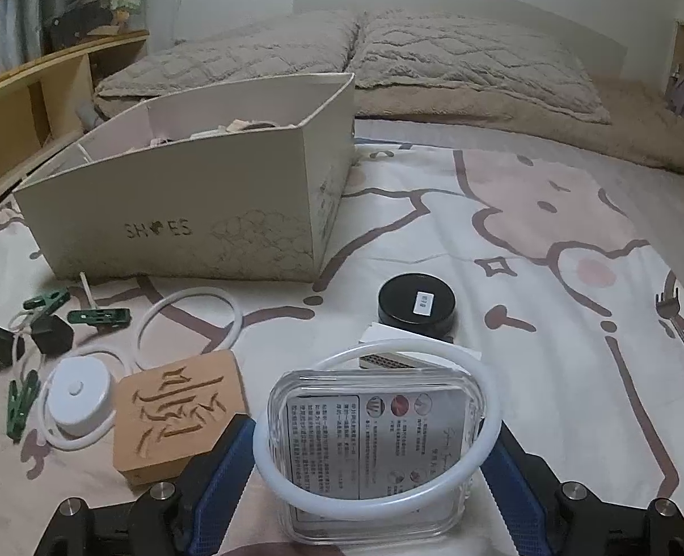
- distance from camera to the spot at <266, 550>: 109 mm.
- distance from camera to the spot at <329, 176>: 268 mm.
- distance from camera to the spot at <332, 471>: 102 mm.
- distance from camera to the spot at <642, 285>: 235 mm.
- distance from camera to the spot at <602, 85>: 721 mm.
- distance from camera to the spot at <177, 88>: 719 mm.
